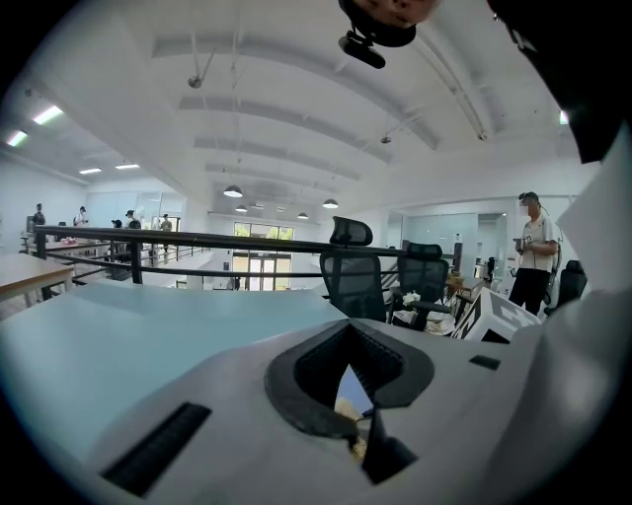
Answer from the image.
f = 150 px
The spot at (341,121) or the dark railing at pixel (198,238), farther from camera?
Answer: spot at (341,121)
